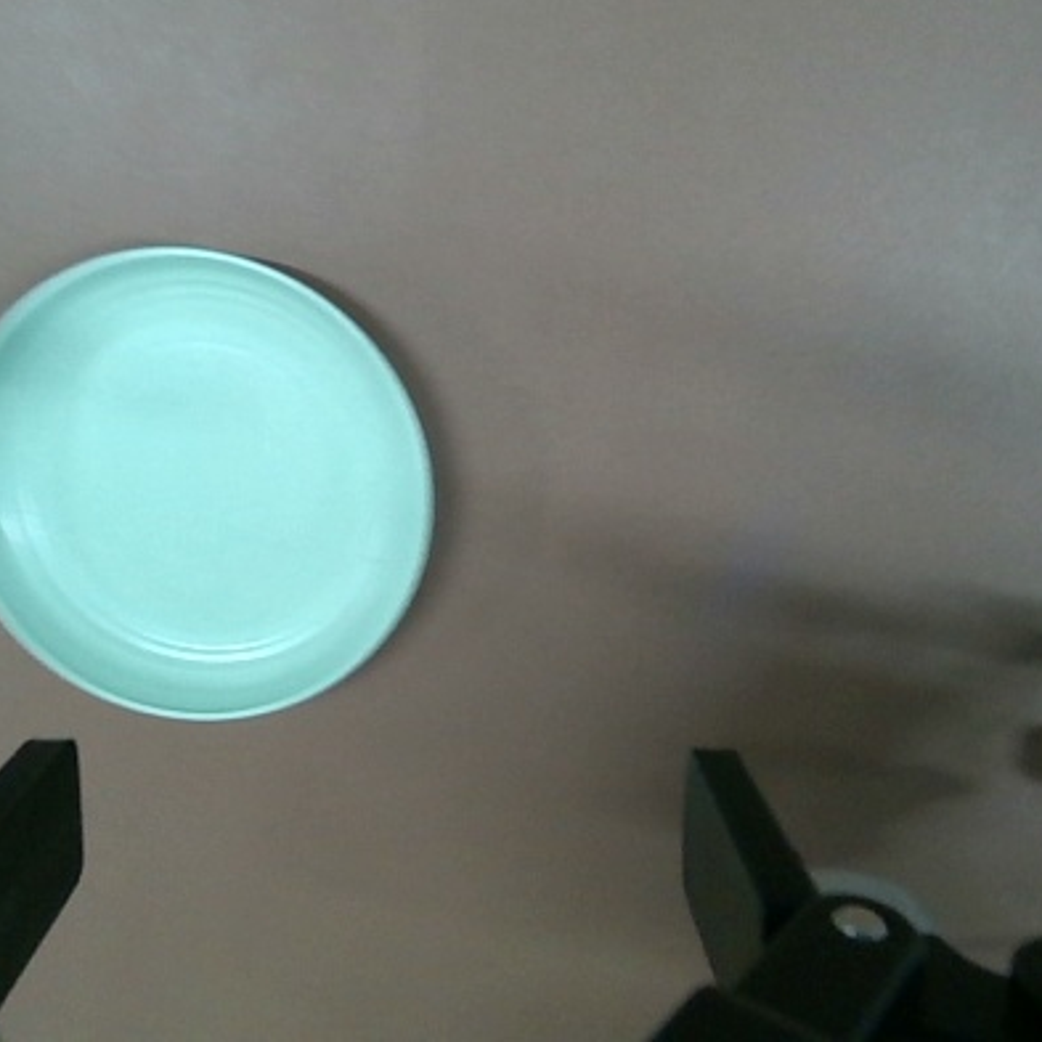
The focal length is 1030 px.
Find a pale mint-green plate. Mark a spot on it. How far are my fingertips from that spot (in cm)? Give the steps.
Where the fingertips would meet: pixel (383, 805), depth ≈ 16.4 cm
Pale mint-green plate: pixel (189, 483), depth ≈ 43.7 cm
Ahead = object depth - fingertip depth = 43.7 - 16.4 = 27.3 cm
Right of the fingertips ≈ -10.0 cm
Down from the fingertips ≈ -3.4 cm
Distance = √(ahead² + right² + down²) = √(27.3² + (-10.0)² + (-3.4)²) = 29.3 cm
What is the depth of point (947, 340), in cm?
41.2
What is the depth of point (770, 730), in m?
0.45
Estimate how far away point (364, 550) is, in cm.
43.2
